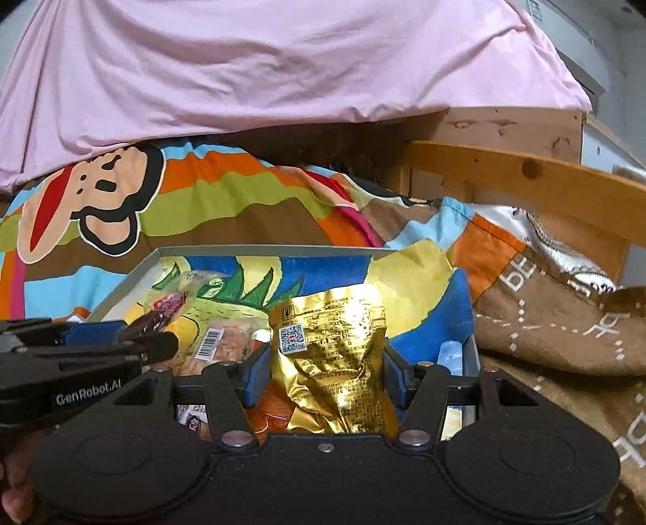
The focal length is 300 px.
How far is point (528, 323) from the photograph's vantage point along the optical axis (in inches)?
7.31

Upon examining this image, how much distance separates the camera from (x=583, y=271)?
0.18 m

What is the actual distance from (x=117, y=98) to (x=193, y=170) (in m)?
0.32

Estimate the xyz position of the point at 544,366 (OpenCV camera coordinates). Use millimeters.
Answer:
(135, 54, 145)

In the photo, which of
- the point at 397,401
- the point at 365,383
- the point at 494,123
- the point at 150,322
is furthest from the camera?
the point at 494,123

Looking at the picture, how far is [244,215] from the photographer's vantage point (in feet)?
1.24

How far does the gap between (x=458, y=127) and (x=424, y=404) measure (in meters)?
0.48

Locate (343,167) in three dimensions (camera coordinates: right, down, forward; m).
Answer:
(0.041, -0.265, 0.689)

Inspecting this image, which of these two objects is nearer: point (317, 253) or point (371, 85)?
point (317, 253)

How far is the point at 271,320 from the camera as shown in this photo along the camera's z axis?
5.34 inches

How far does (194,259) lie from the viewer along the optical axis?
34.8 centimetres

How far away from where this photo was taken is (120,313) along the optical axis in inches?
11.15

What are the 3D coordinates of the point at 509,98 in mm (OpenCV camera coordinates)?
(332, -328, 401)

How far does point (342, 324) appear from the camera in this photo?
4.96 inches

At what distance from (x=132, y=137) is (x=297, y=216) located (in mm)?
390

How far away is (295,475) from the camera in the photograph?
1.81 inches

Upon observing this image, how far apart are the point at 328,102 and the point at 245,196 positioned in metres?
0.24

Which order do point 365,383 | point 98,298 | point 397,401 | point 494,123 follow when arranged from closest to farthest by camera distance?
point 397,401, point 365,383, point 98,298, point 494,123

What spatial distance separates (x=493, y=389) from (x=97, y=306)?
1.146ft

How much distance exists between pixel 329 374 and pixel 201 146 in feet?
1.65

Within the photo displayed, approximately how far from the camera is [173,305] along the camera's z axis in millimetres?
197

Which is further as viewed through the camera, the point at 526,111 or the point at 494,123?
the point at 494,123
